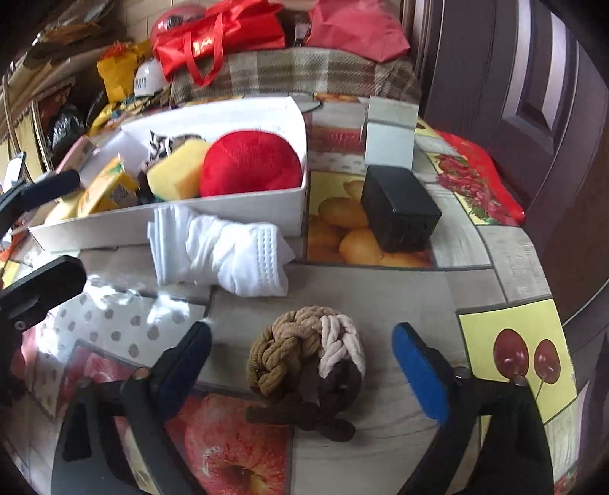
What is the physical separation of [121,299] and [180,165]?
0.10 m

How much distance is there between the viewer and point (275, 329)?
10.4 centimetres

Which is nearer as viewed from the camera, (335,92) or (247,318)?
(247,318)

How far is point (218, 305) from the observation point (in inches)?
5.12

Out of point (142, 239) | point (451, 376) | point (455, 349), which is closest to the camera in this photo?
point (451, 376)

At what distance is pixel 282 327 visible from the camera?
0.336 feet

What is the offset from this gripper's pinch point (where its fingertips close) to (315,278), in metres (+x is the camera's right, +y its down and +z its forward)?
(0.007, -0.024, 0.016)

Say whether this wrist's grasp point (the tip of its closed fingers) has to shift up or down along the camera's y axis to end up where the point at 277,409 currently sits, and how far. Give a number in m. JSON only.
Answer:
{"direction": "down", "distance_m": 0.027}

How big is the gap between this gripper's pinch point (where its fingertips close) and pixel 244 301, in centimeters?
3.6

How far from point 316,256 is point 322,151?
16.0 cm

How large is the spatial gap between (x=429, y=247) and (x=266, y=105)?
28.6 centimetres

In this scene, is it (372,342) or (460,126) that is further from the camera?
(460,126)

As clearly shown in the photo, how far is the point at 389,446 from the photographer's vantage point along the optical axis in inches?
3.14

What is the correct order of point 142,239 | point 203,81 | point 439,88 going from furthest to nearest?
point 203,81 > point 439,88 > point 142,239

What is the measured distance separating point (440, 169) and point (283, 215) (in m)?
0.23

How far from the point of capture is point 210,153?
0.13 metres

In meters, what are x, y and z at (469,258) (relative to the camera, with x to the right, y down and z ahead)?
(0.135, 0.000, 0.153)

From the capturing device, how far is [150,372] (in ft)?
0.20

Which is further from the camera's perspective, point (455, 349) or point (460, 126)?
point (460, 126)

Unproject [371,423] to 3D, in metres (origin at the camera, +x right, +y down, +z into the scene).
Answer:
(0.033, 0.080, 0.089)

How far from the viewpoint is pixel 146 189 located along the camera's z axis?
0.553ft

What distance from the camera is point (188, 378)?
75 millimetres

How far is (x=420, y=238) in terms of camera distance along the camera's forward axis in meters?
0.15

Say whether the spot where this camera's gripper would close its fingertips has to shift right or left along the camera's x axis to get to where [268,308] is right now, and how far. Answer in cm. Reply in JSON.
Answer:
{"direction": "left", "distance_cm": 2.0}

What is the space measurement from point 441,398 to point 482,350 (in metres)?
0.08

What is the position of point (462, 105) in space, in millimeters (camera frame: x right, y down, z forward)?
(461, -437, 446)

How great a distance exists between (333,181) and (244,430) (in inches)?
8.32
